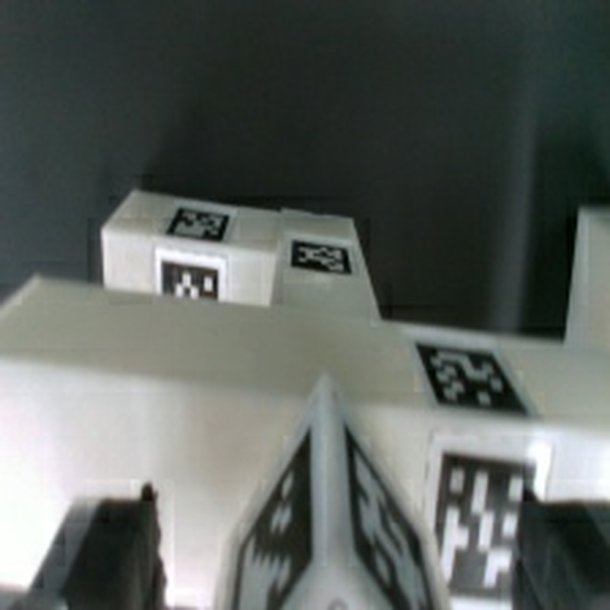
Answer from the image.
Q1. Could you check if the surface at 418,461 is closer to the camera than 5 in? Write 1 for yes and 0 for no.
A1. 1

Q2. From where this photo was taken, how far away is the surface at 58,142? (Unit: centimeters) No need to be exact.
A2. ~17 cm

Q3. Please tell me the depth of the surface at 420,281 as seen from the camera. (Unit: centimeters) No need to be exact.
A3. ~19 cm

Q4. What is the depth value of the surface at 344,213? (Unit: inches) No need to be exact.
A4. ~7 in

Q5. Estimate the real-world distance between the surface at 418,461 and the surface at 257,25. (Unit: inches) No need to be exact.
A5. ~5 in

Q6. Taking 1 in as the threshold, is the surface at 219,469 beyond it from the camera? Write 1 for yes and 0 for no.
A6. 1

